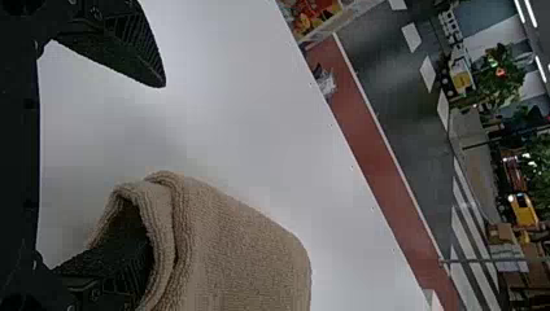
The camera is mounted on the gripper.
(1) What's the distance to the towel at (240, 253) from the camera position, in metres?
Solution: The camera is separated from the towel at (240, 253) by 0.21 m.
(2) hey which is further back, the spot at (467, 167) or the spot at (396, 140)
Solution: Between the spot at (467, 167) and the spot at (396, 140), the more distant from the lens is the spot at (467, 167).
(3) Which of the spot at (492, 132) or the spot at (376, 187) is the shorter distance from the camera?
Solution: Looking at the spot at (492, 132) and the spot at (376, 187), what sits nearer the lens is the spot at (376, 187).
(4) What's the camera depth reading for the spot at (467, 115), in metres?
Solution: From the viewpoint of this photo, the spot at (467, 115) is 7.55 m away.
(5) Determine the distance from the spot at (492, 132) to the towel at (240, 253). Measure in metres.
Solution: The distance of the spot at (492, 132) from the towel at (240, 253) is about 9.22 m.
(6) From the camera's point of view, is the spot at (267, 293) or the spot at (439, 215) farther away?
Solution: Comparing the spot at (439, 215) with the spot at (267, 293), the object at greater depth is the spot at (439, 215).
